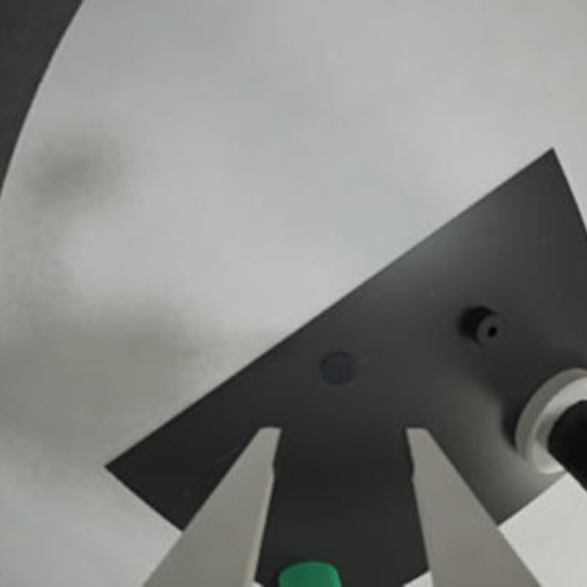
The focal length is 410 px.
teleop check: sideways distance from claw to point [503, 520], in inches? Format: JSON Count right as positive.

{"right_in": 5.8}

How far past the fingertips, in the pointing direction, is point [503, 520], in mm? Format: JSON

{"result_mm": 122}

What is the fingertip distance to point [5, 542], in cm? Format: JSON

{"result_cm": 36.3}

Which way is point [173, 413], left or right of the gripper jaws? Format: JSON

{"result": "left"}

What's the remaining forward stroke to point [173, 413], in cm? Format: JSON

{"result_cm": 7.9}

